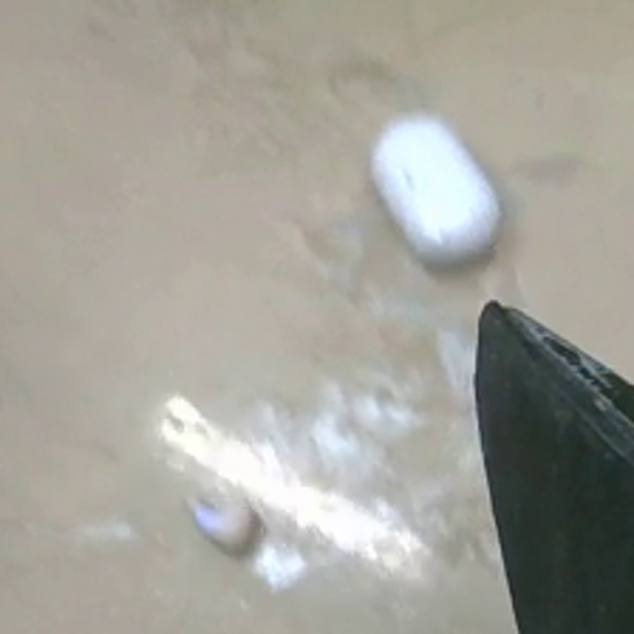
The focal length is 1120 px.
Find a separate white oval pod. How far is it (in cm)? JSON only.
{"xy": [434, 188], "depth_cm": 43.5}
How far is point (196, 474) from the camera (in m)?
0.426
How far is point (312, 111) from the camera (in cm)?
50.6
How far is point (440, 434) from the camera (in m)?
0.405
